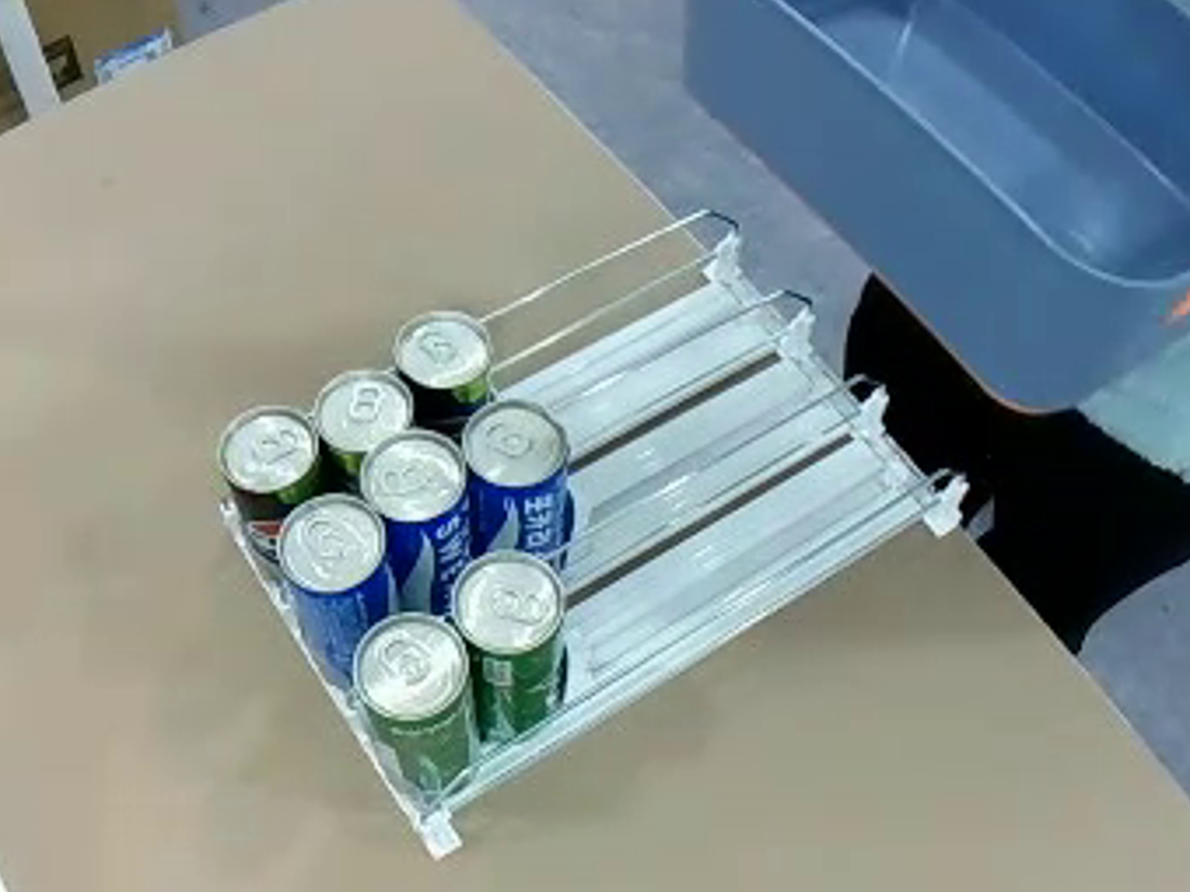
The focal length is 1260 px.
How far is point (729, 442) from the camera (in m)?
0.777
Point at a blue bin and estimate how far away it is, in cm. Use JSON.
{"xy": [1006, 120], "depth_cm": 60.9}
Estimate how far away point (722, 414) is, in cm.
78.5
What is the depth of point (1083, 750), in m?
0.699
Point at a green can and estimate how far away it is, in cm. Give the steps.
Position in the image: (509, 603)
Edge pixels: (469, 653), (562, 633)
Apparent size = √((562 − 469)² + (653 − 633)²) = 95 px
True size ≈ 4.3 cm
Depth = focal length × true size / apparent size = 1260 × 4.3 / 95 = 57.0 cm
